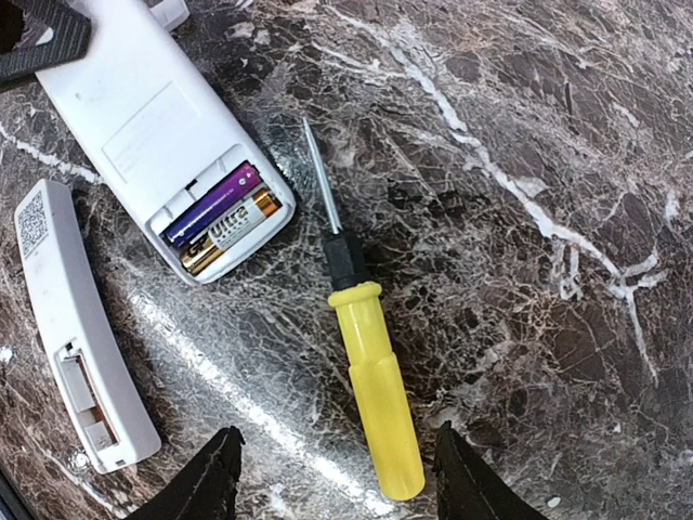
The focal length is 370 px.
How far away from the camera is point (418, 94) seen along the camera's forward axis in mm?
142

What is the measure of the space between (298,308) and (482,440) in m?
0.089

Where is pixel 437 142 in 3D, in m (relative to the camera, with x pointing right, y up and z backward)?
(0.040, 0.047, -0.139)

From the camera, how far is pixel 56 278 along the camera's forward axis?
13.9cm

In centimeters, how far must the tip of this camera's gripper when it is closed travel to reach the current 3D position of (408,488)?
4.3

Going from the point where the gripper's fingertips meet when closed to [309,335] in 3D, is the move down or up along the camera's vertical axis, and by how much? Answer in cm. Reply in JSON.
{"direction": "up", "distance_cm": 2.4}

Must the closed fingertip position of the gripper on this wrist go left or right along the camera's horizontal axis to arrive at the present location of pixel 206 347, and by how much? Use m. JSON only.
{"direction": "left", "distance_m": 0.055}

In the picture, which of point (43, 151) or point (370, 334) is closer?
point (370, 334)

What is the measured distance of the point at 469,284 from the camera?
13.2 cm

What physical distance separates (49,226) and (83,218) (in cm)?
2.3

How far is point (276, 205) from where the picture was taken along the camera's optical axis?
0.133 m

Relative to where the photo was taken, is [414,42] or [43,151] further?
[43,151]

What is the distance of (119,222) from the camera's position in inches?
6.31

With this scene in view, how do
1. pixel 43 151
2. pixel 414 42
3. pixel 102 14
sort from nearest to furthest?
pixel 102 14 < pixel 414 42 < pixel 43 151

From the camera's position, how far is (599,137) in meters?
0.127

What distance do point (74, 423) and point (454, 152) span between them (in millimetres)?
206

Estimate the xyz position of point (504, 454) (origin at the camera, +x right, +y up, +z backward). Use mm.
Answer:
(66, -76, -122)

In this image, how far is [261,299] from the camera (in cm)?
14.4

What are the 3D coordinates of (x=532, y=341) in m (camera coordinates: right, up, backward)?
(0.074, -0.031, -0.125)

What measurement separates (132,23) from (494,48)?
15.3 centimetres

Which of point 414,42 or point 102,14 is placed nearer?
point 102,14

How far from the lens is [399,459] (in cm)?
11.3

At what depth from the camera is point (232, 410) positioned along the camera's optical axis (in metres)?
0.142

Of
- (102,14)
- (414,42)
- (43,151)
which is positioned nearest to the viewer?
(102,14)

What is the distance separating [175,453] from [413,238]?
14.1cm

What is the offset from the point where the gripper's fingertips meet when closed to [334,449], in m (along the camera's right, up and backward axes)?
(-0.001, -0.022, -0.040)

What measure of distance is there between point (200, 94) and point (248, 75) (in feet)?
0.157
